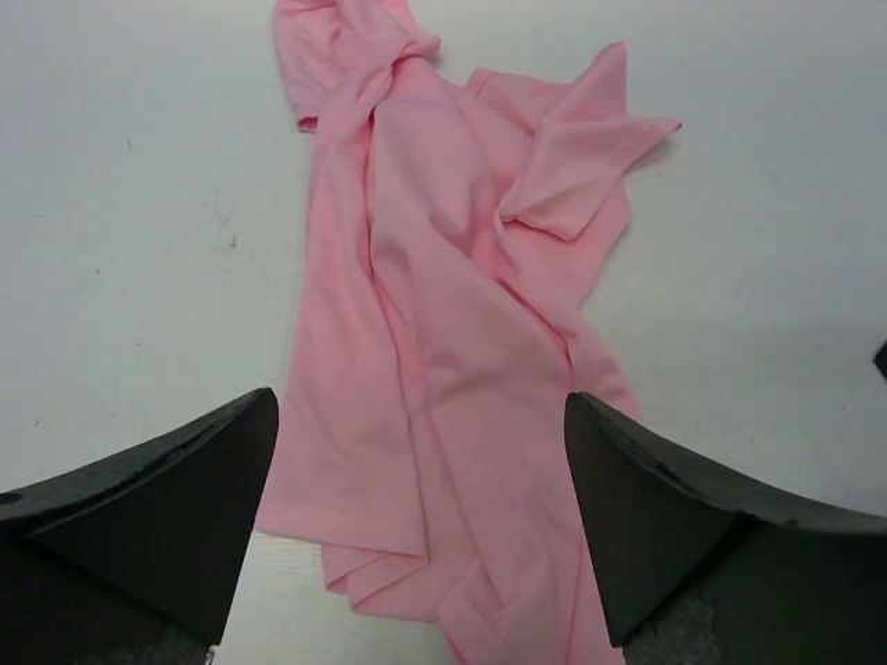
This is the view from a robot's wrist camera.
The estimated depth of the pink cloth at (469,207) from the camera is 372 millimeters.
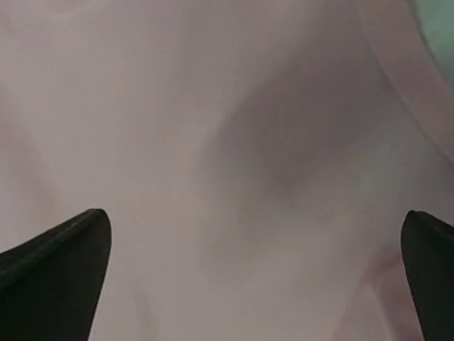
The estimated depth of the pink cloth at (160,37) from the camera is 188 millimeters.
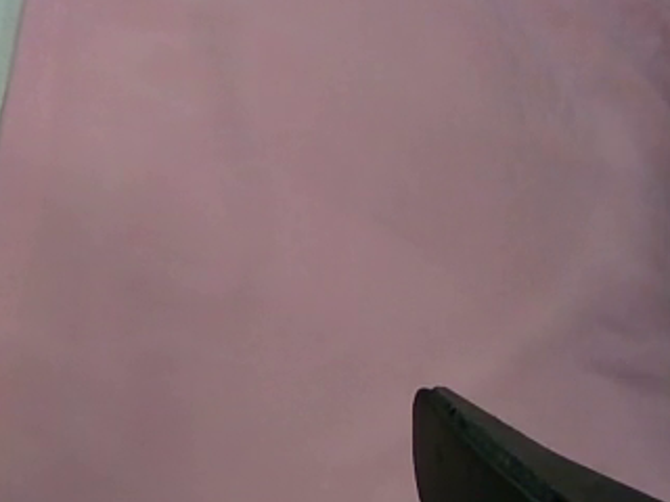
The estimated depth of the pink cloth at (352,141) from the camera is 337 millimeters.
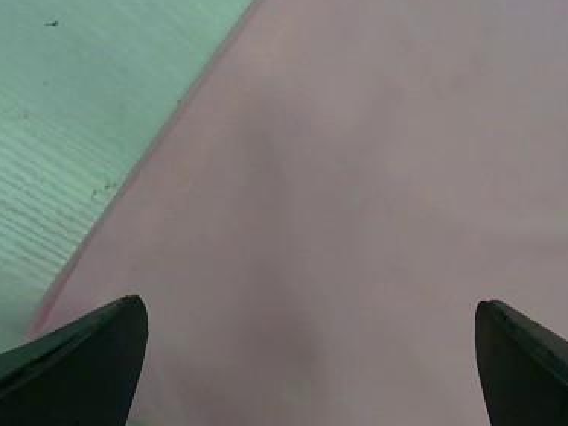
The estimated depth of the pink cloth at (523,89) from the camera is 303 millimeters.
